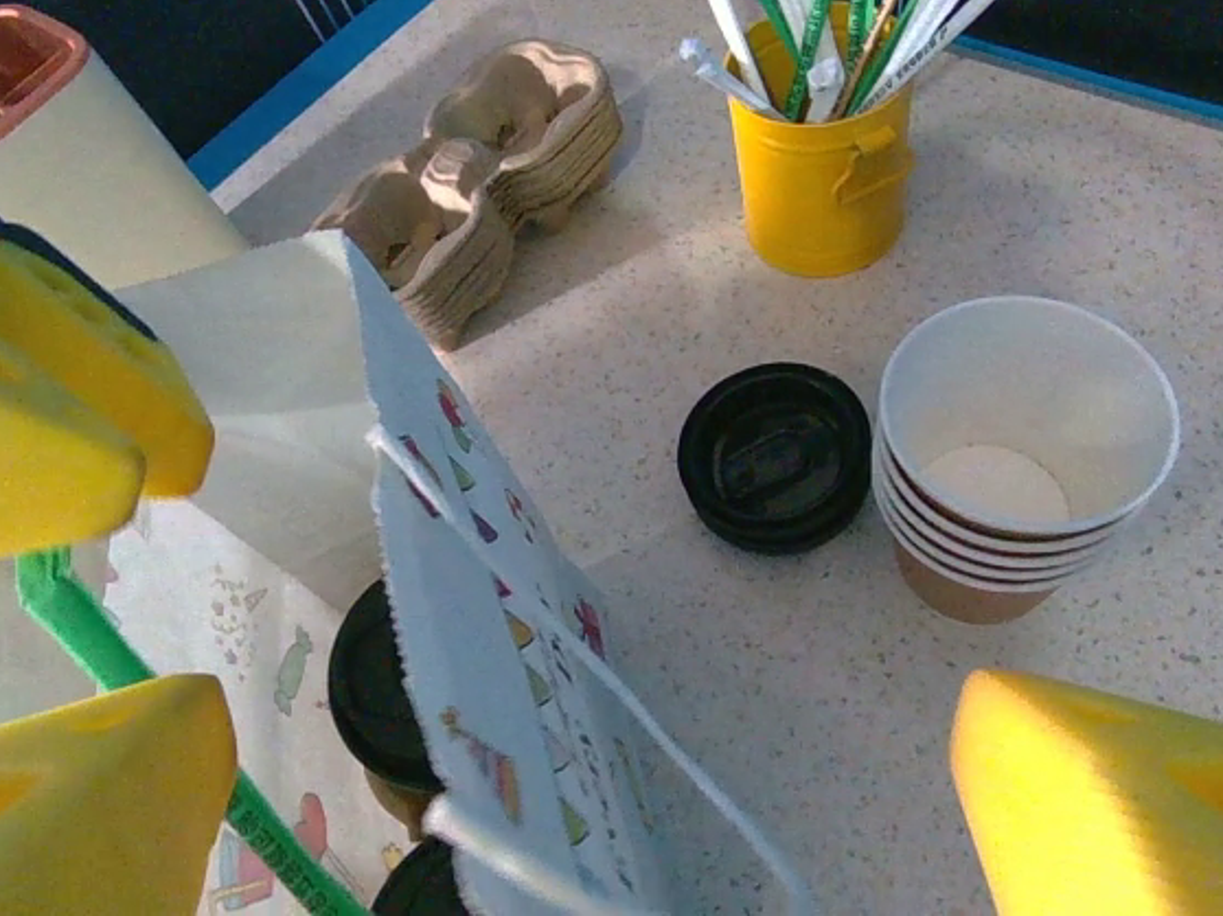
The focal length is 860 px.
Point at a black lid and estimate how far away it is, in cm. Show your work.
Location: (776, 443)
Edges: (773, 364), (773, 553)
Apparent span = 553 - 364 = 189 px
True span: about 9.2 cm
Depth = focal length * true span / apparent span = 860 * 9.2 / 189 = 41.9 cm
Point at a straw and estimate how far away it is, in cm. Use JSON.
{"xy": [55, 597], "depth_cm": 13.4}
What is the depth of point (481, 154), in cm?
50.6
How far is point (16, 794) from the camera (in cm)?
6.9
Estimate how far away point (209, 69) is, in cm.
73.1
